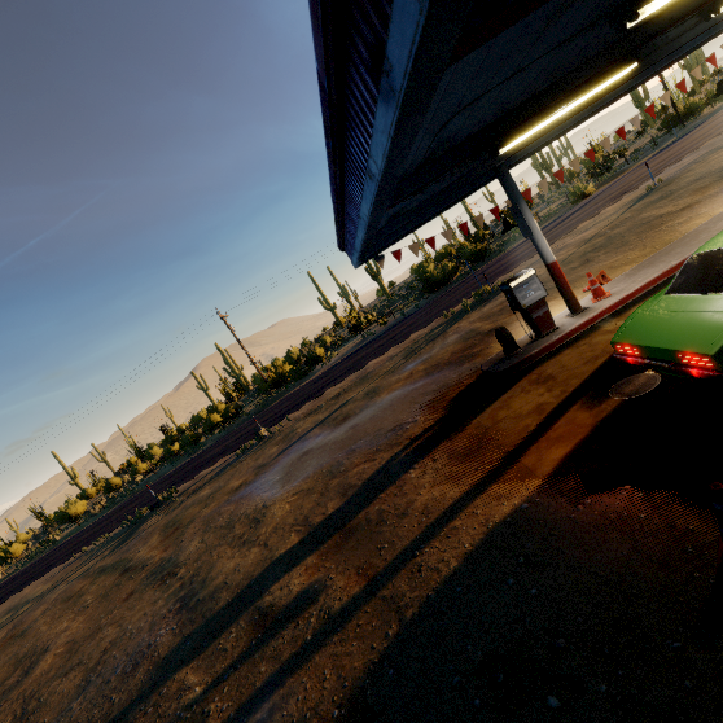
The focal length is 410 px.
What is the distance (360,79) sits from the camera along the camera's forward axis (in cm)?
261

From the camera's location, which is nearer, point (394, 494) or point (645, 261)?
point (394, 494)

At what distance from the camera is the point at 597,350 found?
786cm

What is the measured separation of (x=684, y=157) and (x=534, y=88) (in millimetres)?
21012

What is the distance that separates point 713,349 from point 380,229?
6.63 meters

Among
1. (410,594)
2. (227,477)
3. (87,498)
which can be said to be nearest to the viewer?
(410,594)

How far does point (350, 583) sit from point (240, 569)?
3595mm

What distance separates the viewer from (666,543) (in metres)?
3.67

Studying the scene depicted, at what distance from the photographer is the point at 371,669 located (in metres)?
4.30

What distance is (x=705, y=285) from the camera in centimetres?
494

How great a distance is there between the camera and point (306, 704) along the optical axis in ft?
14.5

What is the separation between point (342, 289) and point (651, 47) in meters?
68.5

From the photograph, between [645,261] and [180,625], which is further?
[645,261]

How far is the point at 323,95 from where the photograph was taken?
10.6 feet

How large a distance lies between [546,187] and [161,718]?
547 inches

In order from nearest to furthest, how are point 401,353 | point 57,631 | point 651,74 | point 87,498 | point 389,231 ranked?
point 389,231, point 651,74, point 57,631, point 401,353, point 87,498

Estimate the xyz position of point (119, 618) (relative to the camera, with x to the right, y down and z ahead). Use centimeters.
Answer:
(-584, 623, 1007)

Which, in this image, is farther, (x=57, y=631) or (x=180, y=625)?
(x=57, y=631)

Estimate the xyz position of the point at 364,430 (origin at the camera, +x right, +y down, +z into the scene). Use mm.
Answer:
(100, 1988, 11832)

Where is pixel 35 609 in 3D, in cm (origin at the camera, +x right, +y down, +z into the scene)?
(-1272, 971, 1632)

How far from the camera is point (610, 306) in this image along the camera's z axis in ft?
29.9

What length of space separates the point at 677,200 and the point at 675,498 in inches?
576

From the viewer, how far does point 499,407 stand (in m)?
8.11
